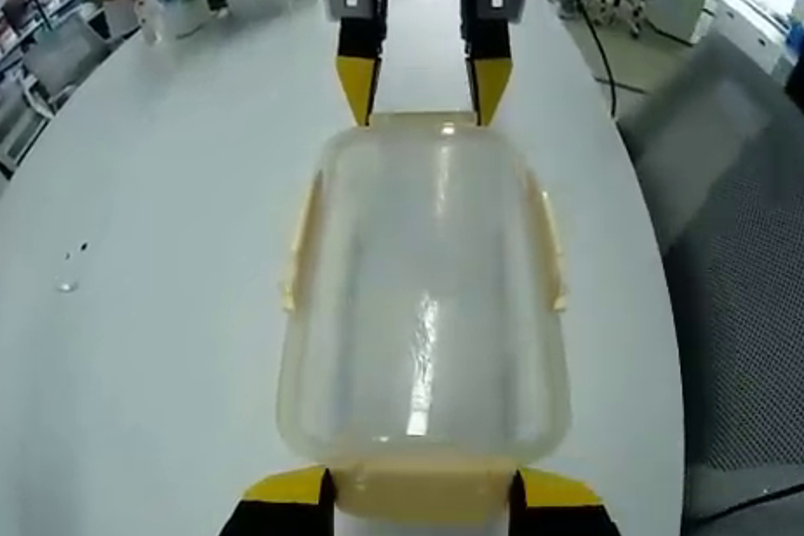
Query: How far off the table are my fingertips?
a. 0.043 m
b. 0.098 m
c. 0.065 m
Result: b. 0.098 m
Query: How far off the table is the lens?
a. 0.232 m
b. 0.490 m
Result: a. 0.232 m
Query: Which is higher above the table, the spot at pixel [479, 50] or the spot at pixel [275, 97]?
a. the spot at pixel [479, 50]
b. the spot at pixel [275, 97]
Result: a. the spot at pixel [479, 50]
